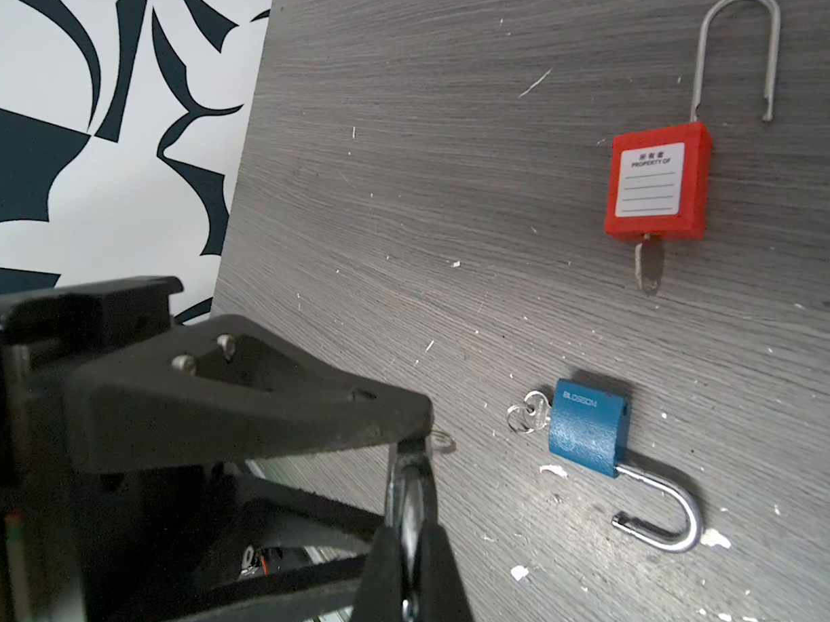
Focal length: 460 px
Does the blue padlock at pixel (587, 427) appear on the right-hand side relative to the gripper? Return a boolean.
True
What lateral offset do the fingertips have to make up to be aligned with the red padlock at pixel (658, 188)?
0.115 meters right, approximately.
Would a 0.08 meters advance of the TCP along its approach vector fall short of the red padlock at pixel (658, 188)? Return a boolean.
True
0.07 meters forward along the gripper axis — would that still leave it short of the blue padlock at pixel (587, 427)? Return a boolean.
True
